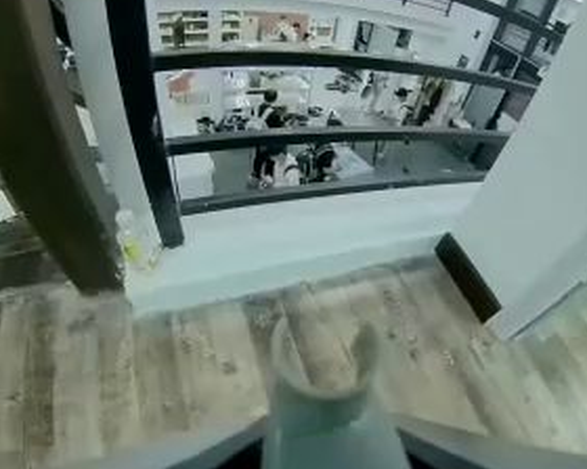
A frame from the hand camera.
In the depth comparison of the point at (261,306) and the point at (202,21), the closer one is the point at (261,306).
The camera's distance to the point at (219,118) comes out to 229.6 in.
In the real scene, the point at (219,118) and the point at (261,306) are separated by 222.6 in, point to point.
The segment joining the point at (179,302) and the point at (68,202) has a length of 15.4 in.
